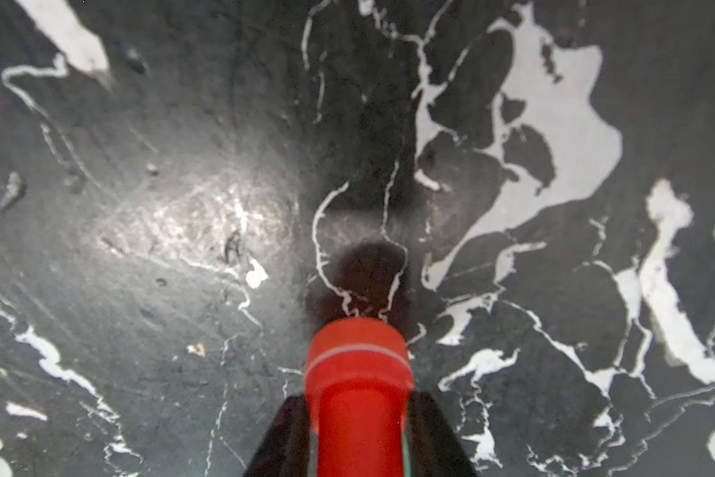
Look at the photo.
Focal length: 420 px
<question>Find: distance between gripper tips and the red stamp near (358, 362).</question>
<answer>about 15 millimetres</answer>
